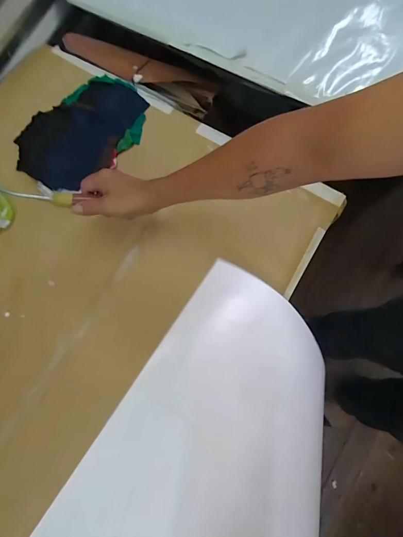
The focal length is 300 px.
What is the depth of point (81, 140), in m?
0.55
